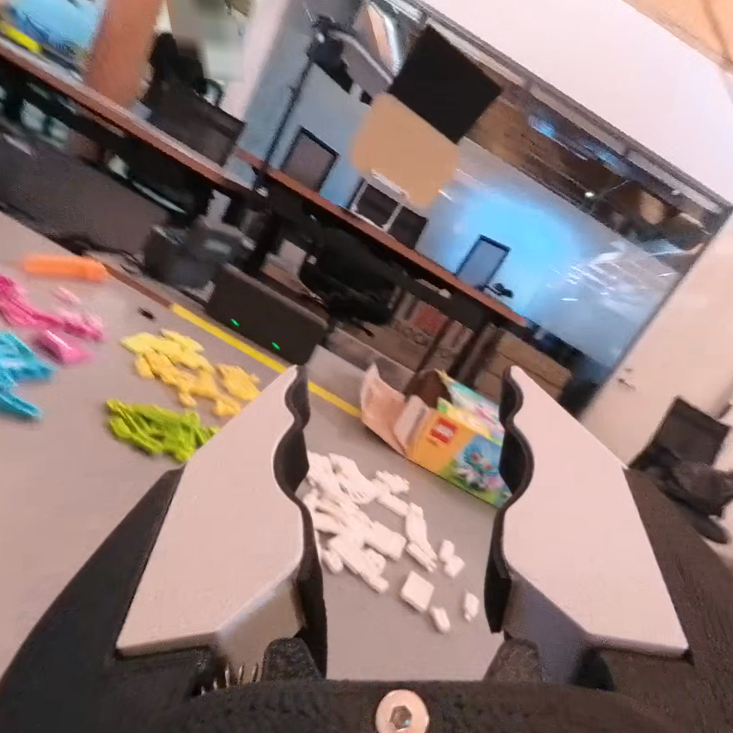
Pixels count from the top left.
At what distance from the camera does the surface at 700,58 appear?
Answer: 322 cm
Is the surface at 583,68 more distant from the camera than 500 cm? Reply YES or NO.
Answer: NO
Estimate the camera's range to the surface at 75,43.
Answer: 369 cm
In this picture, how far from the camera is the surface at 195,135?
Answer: 254 cm
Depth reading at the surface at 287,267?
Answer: 393 cm
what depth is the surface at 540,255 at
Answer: 371 cm
